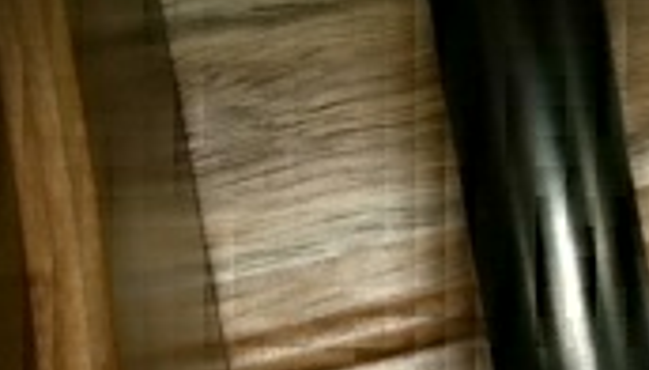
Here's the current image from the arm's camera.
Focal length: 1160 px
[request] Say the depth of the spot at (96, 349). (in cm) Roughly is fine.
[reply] around 13 centimetres
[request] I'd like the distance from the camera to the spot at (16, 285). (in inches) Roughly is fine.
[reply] around 5 inches
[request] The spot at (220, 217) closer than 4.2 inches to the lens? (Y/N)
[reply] N
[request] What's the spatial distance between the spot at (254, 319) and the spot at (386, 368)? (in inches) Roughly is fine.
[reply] around 1 inch
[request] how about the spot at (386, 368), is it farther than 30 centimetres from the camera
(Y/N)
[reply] N
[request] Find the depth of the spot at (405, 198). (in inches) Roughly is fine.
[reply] around 8 inches
